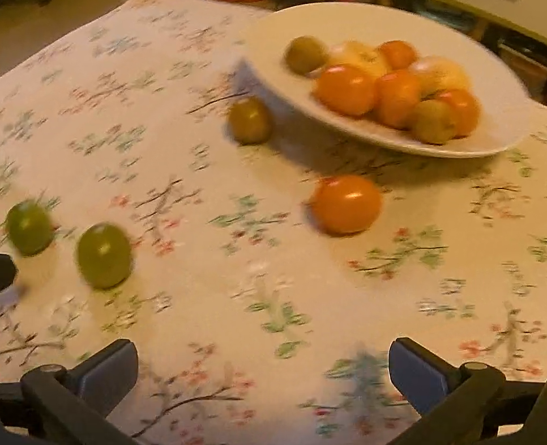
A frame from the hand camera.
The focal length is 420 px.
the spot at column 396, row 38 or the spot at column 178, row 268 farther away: The spot at column 396, row 38.
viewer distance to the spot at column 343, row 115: 25.1 cm.
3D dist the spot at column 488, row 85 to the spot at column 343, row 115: 13.7 cm.
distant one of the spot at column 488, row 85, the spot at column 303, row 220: The spot at column 488, row 85.
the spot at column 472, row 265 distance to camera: 20.5 cm.
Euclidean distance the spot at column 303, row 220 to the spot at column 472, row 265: 9.5 cm.
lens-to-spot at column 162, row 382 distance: 16.4 cm.
